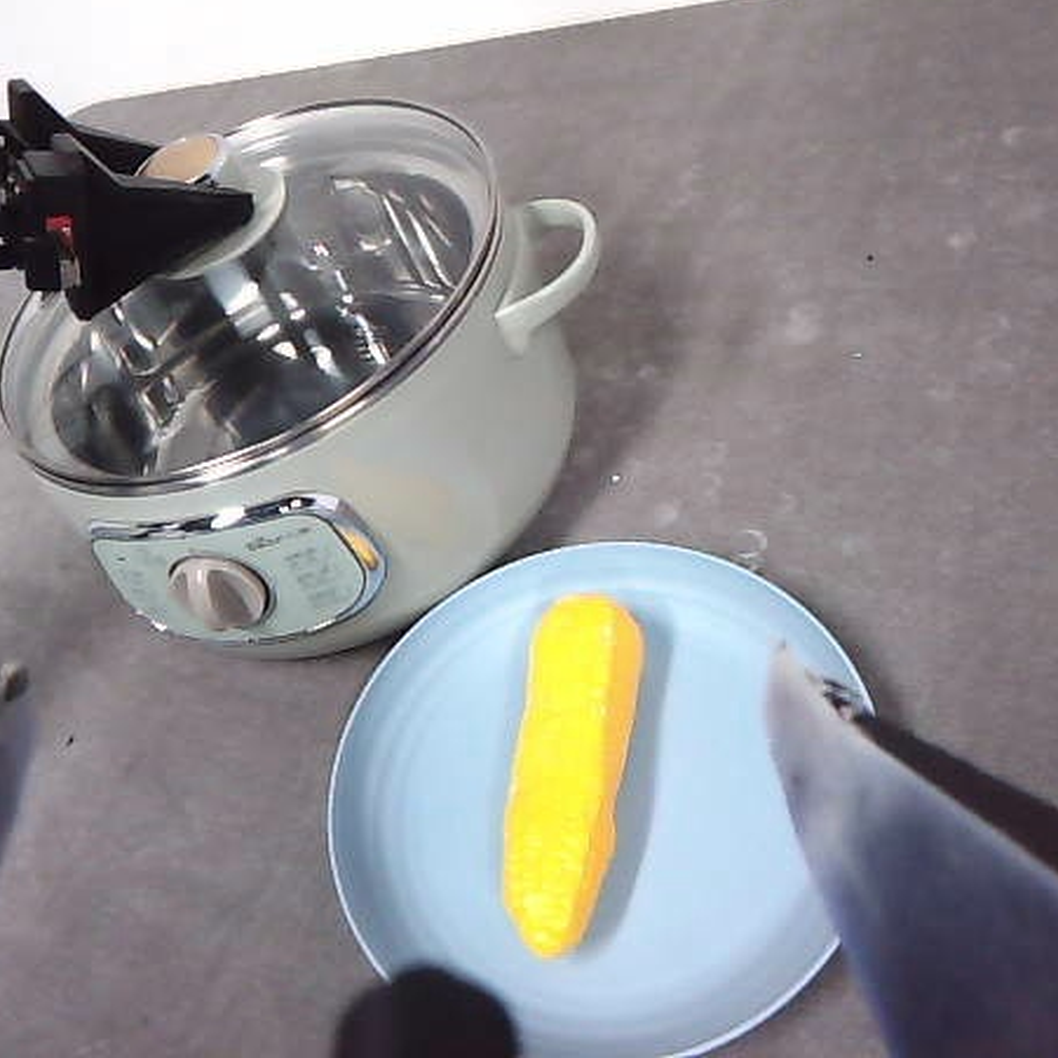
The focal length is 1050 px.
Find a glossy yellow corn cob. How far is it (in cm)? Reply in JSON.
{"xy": [587, 641], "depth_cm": 39.3}
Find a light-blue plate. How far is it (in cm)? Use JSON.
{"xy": [707, 934], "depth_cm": 34.5}
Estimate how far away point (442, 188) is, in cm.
48.2
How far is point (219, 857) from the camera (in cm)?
43.7
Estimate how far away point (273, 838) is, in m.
0.434
